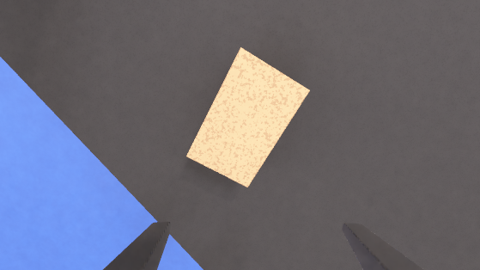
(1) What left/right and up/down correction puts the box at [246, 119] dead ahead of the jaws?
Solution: Go 0.1cm to the left and 3.1cm up.
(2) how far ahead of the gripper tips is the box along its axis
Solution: Around 10.9cm to go.
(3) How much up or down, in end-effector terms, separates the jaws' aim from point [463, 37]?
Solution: Point [463, 37] is 10.2cm up.
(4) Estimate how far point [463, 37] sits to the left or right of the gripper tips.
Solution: 21.6cm to the right.
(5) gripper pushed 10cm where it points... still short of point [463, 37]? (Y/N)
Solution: Y
